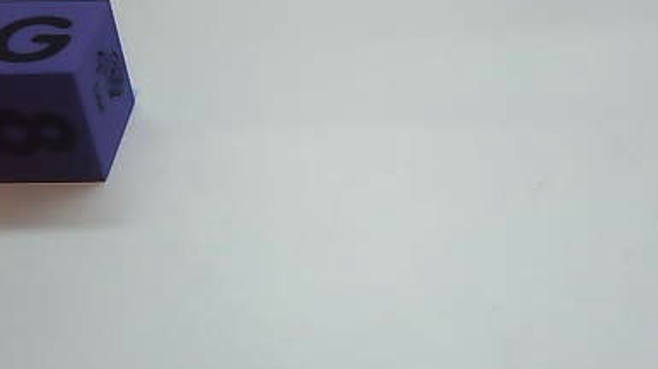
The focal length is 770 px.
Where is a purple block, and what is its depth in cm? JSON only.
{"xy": [31, 77], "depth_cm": 26.7}
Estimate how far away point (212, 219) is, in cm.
28.1
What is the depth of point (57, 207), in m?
0.288
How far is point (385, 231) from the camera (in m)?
0.275
